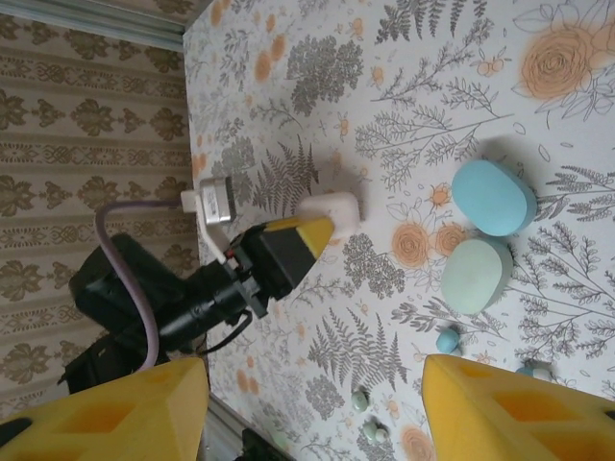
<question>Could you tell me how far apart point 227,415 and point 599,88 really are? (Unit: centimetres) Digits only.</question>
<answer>72.1</answer>
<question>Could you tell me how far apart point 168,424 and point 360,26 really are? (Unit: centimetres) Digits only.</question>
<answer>38.7</answer>
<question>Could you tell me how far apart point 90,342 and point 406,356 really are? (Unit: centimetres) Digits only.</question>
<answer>60.6</answer>
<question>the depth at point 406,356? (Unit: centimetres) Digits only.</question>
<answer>35.5</answer>
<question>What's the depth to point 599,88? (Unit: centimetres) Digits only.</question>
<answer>22.4</answer>
